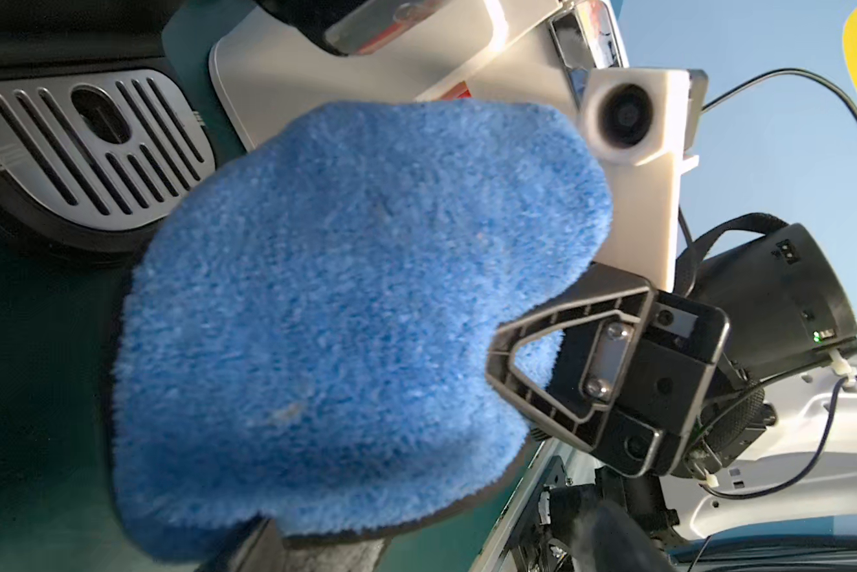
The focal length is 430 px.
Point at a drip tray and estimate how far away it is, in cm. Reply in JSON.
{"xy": [100, 142], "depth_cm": 19.6}
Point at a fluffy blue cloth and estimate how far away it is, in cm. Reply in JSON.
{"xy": [328, 283], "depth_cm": 8.7}
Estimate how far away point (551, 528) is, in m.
0.478
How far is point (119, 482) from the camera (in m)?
0.077
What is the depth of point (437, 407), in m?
0.088
